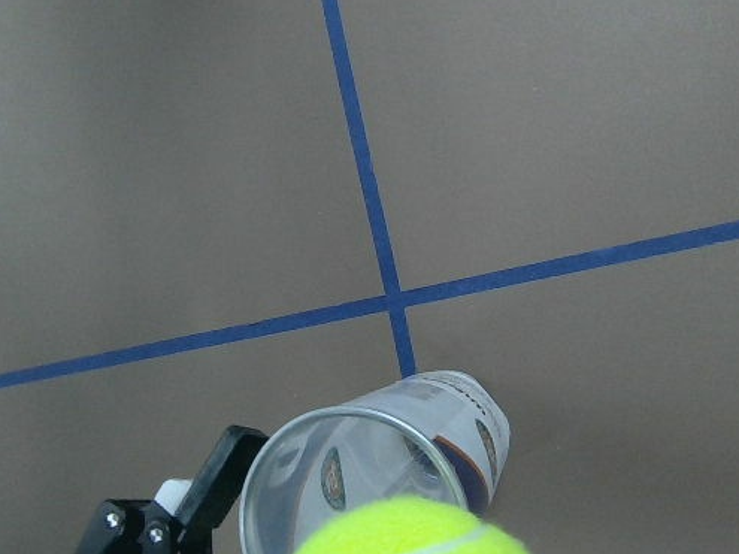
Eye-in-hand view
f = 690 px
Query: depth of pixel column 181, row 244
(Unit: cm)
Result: 46.0
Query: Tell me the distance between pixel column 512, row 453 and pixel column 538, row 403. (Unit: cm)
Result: 3.3
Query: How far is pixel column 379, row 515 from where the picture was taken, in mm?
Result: 145
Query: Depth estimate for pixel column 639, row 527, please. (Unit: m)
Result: 0.391
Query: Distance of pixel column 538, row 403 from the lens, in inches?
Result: 16.0
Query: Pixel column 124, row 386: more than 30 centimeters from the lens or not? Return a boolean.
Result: true
